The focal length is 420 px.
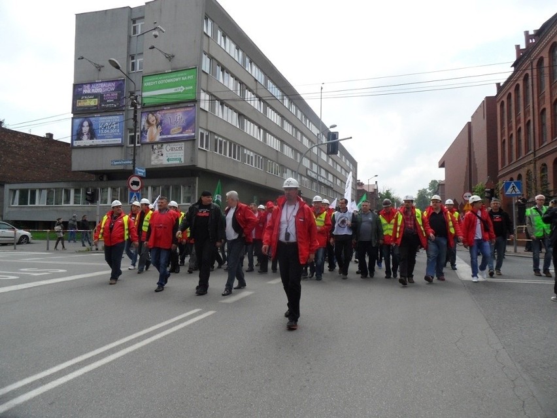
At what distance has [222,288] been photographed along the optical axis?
8.29m

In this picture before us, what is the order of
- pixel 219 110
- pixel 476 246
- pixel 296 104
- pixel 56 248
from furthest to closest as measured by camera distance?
pixel 296 104
pixel 219 110
pixel 56 248
pixel 476 246

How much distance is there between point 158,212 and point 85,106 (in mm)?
29071

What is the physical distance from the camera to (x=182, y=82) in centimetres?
2947

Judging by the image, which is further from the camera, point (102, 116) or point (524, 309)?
point (102, 116)

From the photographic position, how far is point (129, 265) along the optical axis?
12.9 metres

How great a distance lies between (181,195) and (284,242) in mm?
27023

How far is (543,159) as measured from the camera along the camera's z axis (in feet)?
105

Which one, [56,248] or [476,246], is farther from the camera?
[56,248]

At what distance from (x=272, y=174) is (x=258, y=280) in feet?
111

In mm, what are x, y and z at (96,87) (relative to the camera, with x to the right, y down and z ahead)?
(-14496, -9682, 33219)

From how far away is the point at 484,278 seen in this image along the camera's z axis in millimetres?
9586

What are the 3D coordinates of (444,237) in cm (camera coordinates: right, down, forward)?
(374, 65, 937)

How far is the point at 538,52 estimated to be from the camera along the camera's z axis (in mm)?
32531

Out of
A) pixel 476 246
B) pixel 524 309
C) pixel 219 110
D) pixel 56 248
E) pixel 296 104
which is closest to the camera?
pixel 524 309

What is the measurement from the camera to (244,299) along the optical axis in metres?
7.09

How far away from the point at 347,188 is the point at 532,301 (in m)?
13.2

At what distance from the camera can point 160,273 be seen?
810 centimetres

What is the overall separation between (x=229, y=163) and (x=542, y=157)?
24.2 metres

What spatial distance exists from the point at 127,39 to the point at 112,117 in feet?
20.8

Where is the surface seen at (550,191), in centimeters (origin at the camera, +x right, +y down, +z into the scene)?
(1528, -99, 2341)

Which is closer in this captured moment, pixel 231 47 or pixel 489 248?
pixel 489 248

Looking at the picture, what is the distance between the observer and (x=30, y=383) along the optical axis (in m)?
3.46
